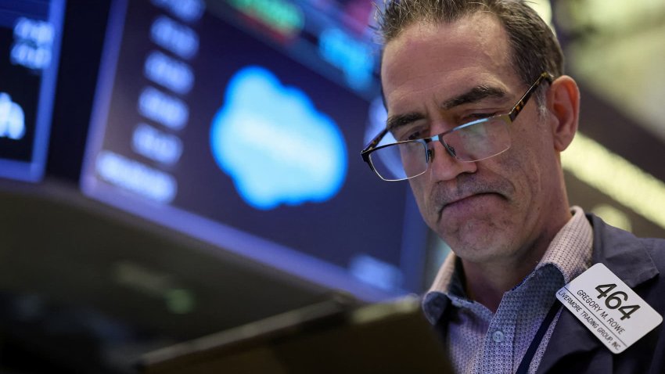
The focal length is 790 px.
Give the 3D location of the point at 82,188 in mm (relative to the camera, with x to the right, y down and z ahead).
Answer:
(-798, 6, 2514)

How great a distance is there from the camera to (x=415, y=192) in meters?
1.39

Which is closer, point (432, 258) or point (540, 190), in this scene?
point (540, 190)

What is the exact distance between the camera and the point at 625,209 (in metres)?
3.53

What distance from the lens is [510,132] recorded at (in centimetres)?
128

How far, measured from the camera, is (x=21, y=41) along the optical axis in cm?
252

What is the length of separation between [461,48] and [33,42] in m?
1.70

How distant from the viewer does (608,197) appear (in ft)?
11.4

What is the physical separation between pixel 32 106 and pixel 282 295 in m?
1.40

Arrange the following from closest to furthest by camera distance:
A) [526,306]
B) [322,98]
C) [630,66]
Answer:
[526,306]
[322,98]
[630,66]

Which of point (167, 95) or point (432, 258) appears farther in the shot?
point (432, 258)

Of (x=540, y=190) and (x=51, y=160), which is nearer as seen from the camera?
(x=540, y=190)

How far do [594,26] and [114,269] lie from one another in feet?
8.03

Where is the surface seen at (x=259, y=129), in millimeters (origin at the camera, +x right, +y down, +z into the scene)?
(-278, -218, 2990)

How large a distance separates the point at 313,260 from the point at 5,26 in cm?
136

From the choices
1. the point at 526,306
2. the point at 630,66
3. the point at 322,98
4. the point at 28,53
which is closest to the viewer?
the point at 526,306

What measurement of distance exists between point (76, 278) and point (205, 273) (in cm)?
61

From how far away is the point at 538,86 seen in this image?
1.34 m

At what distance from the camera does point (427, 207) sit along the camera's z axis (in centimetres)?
133

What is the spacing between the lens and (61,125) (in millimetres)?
2531

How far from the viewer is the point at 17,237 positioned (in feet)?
9.90

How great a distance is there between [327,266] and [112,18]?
122cm

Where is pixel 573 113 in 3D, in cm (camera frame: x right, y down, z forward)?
(43, -13, 140)
